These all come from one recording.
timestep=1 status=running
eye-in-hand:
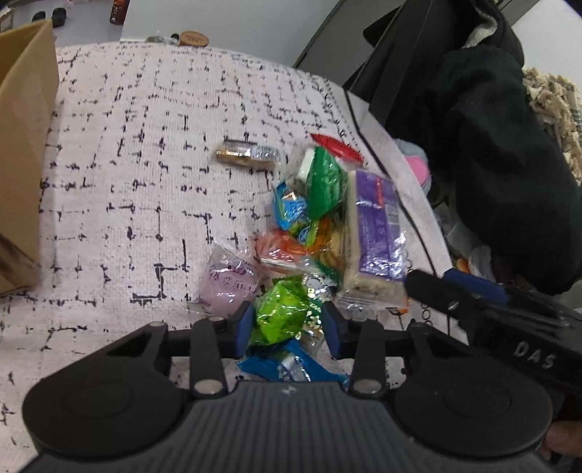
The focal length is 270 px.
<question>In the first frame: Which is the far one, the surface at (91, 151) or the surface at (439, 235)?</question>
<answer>The surface at (439, 235).</answer>
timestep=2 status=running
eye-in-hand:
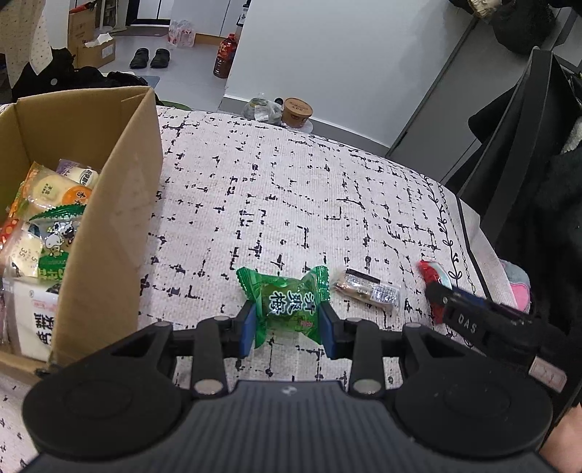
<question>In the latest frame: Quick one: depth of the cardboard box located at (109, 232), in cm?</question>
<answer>11.2 centimetres.</answer>
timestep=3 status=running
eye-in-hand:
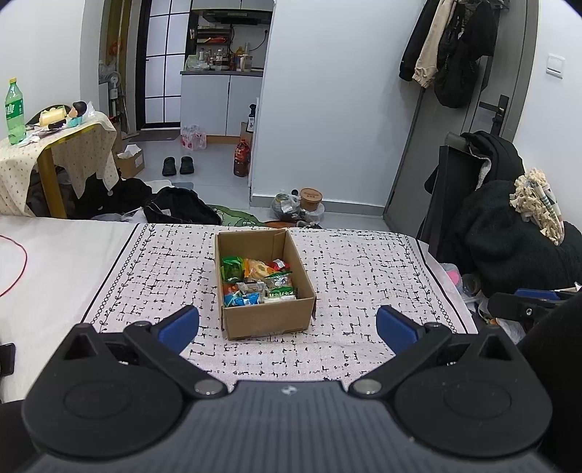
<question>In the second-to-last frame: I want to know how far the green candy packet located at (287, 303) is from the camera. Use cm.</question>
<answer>14.5 centimetres.</answer>
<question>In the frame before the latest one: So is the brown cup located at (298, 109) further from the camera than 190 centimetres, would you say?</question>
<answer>Nope.</answer>
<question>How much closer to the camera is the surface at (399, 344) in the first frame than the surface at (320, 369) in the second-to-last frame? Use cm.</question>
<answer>9.7 centimetres.</answer>
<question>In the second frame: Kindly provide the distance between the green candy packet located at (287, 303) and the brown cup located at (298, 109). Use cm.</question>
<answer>112.9 centimetres.</answer>
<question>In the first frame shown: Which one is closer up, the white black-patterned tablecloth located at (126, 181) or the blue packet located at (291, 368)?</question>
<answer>The blue packet.</answer>
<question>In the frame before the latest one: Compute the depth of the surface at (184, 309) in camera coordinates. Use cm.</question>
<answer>18.2 centimetres.</answer>
